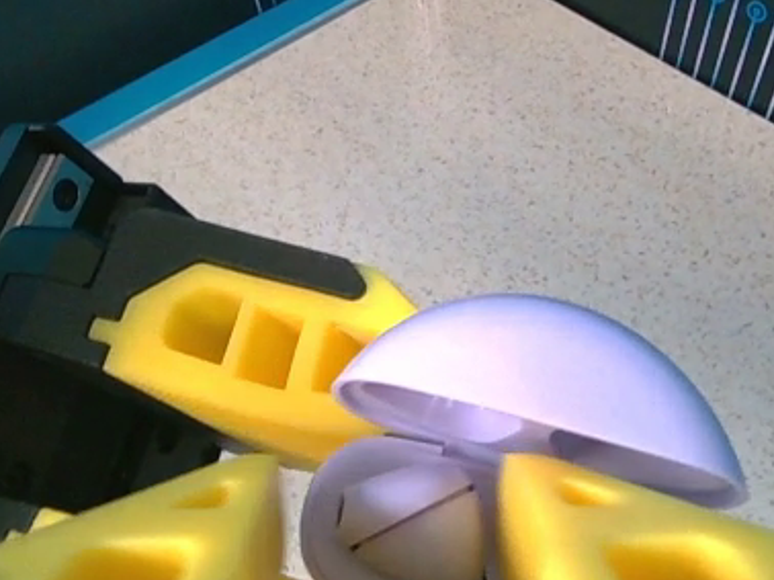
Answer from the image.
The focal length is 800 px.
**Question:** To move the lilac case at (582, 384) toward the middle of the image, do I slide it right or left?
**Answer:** Left

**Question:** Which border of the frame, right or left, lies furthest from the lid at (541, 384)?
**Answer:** Left

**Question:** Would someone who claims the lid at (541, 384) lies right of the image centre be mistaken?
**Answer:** No

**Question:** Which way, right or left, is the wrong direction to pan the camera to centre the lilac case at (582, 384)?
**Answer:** Left

